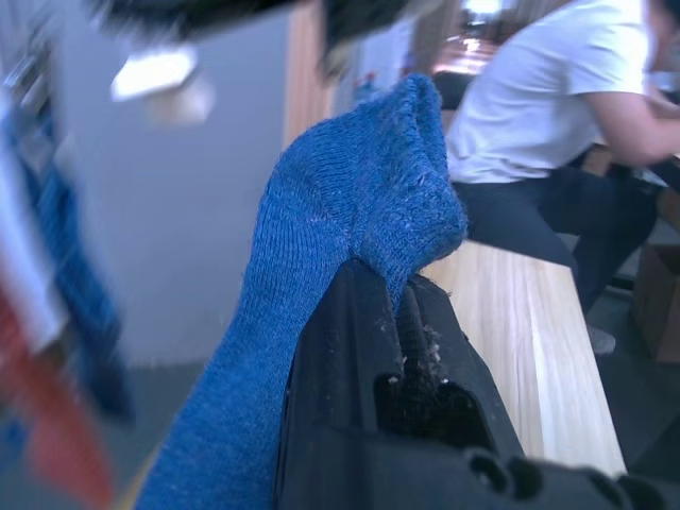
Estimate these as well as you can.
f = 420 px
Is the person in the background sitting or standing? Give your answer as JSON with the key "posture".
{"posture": "sitting"}
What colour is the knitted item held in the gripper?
Blue, with lighter flecks
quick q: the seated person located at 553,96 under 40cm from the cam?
no
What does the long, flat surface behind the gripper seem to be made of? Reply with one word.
Wood
